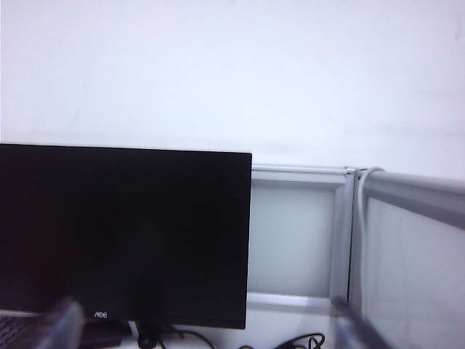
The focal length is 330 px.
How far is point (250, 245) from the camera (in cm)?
73.7
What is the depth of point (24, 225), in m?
0.624
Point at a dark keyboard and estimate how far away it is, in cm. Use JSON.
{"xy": [13, 326], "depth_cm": 67.8}
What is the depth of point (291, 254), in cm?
73.4
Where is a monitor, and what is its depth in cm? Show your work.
Position in the image: (136, 233)
Opposite edges: (119, 320), (126, 148)
Apparent size = sqrt((126 - 119)^2 + (320 - 148)^2) = 172 px
Physical size: about 32.0 cm
Distance from the camera = focal length * physical size / apparent size = 330 * 32.0 / 172 = 61.4 cm
